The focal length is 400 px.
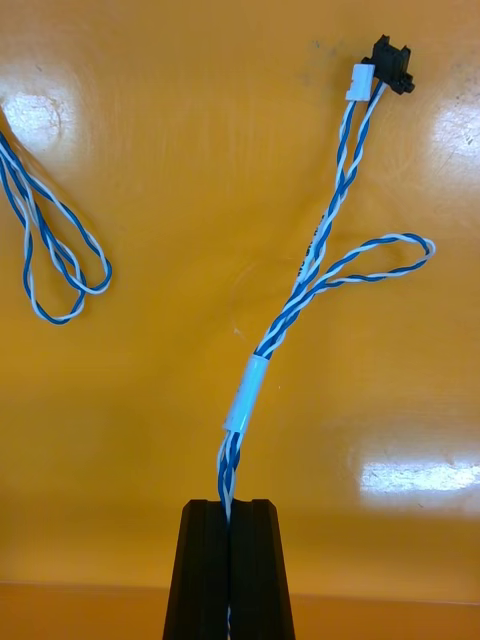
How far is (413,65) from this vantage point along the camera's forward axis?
0.105m

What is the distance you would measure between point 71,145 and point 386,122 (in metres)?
0.090

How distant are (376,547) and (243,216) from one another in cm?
14.5

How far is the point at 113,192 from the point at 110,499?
0.115m

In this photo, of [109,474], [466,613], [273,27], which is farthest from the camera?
[466,613]

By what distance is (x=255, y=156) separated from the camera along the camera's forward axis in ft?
0.371

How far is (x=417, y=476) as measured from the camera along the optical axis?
15.0 cm

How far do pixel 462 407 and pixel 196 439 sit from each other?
9.6 centimetres

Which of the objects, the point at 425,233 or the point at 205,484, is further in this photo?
the point at 205,484

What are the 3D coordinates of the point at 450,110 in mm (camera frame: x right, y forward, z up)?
(61, 109, 58)

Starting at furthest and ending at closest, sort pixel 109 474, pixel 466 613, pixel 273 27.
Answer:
pixel 466 613 → pixel 109 474 → pixel 273 27

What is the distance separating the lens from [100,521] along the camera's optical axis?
0.519ft

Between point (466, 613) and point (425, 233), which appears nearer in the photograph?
point (425, 233)

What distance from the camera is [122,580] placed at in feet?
0.556

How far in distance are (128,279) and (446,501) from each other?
0.147m

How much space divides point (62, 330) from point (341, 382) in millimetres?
96

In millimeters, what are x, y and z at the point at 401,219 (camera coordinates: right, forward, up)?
(51, 118, 30)

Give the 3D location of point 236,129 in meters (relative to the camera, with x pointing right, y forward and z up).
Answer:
(0.001, 0.111, 0.054)

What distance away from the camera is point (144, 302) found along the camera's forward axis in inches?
5.02

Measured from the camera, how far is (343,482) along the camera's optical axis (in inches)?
5.94

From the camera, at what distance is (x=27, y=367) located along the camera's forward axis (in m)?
0.135

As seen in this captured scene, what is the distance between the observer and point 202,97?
108 millimetres

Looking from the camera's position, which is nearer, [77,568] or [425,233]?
[425,233]
